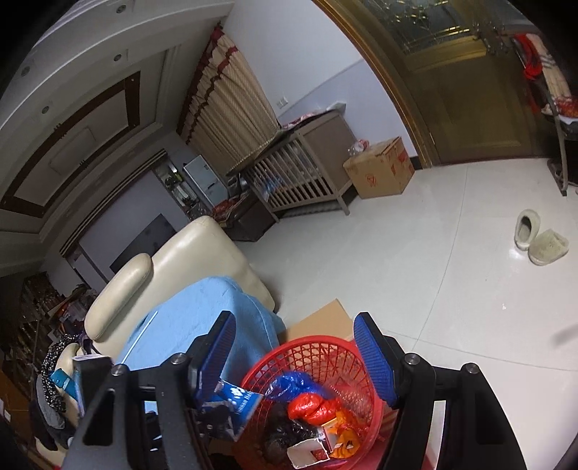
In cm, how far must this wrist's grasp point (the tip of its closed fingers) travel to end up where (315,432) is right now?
23.9

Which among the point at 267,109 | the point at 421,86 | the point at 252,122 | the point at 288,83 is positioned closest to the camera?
the point at 421,86

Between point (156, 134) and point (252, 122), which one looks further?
point (156, 134)

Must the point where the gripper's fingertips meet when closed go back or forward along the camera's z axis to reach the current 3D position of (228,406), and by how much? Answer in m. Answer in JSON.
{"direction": "forward", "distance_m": 0.072}

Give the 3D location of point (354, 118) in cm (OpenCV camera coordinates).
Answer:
(59.7, -131.3, 178.9)

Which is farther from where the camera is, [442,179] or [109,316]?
[442,179]

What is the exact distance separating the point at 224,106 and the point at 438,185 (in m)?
2.98

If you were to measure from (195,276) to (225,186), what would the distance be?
157.97 inches

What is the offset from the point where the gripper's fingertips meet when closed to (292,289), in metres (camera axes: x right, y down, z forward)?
(-0.001, 0.207, 1.405)

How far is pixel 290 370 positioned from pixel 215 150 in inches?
169.99

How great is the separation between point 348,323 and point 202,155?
4.88 m

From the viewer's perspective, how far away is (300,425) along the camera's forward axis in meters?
0.25

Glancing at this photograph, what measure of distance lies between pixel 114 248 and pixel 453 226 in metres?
5.36

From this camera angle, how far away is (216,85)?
7.786 ft

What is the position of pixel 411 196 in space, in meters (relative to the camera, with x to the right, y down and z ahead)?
(0.930, -0.455, 1.523)

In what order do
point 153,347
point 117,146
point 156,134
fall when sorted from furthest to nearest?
1. point 156,134
2. point 117,146
3. point 153,347

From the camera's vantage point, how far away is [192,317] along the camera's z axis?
21.46 inches

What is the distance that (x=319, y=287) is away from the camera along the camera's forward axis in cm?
138.4

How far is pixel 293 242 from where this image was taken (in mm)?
2139

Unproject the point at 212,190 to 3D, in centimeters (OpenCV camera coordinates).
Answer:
(-174.2, -139.7, 450.6)

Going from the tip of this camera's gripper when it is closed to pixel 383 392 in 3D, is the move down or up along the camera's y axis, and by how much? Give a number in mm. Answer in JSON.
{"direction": "down", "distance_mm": 20}

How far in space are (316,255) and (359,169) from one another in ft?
2.69

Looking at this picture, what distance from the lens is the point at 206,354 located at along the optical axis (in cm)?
7.7

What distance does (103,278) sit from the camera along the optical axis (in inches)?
136.68

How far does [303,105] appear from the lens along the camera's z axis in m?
2.02

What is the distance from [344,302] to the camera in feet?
3.80
